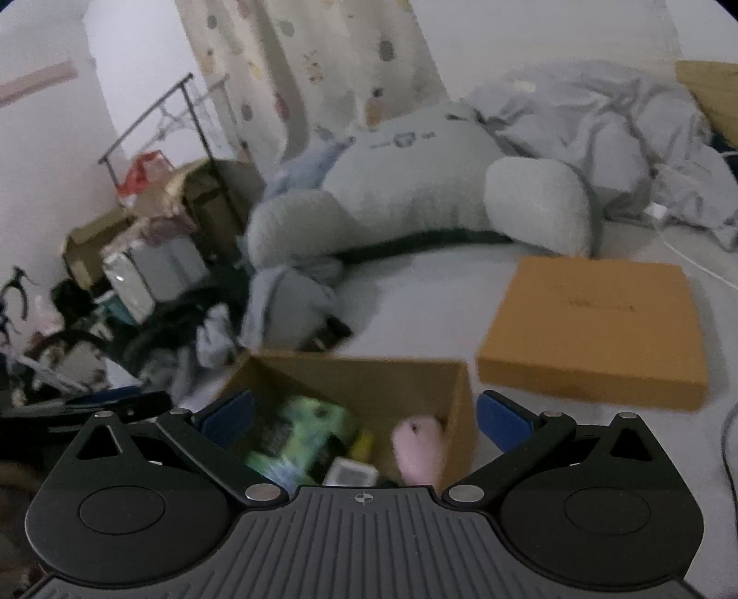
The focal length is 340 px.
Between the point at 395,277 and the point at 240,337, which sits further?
the point at 395,277

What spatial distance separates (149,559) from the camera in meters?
0.03

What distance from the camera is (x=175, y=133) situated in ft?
5.31

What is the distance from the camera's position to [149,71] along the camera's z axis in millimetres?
1428

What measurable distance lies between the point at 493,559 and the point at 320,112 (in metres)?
1.62

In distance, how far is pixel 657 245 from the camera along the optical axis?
1.678ft

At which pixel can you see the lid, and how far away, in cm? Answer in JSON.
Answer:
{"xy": [595, 323], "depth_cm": 37.1}

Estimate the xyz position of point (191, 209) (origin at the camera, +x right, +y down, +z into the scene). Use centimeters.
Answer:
(-83.3, -47.0, 147.2)

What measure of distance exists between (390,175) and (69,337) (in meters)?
1.63

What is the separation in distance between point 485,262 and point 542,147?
1.282ft

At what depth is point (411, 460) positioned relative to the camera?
1.115ft

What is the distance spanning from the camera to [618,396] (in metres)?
0.31

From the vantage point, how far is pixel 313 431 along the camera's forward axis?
0.39 meters

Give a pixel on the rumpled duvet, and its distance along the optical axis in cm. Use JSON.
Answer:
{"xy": [622, 138], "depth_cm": 59.9}

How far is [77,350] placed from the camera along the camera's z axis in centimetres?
125.0

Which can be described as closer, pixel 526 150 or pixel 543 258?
pixel 543 258

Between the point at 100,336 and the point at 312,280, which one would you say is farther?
the point at 100,336

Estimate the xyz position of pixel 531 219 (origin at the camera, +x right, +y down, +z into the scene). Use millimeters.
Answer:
(305, -162, 572)

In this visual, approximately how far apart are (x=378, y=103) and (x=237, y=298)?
1.06m
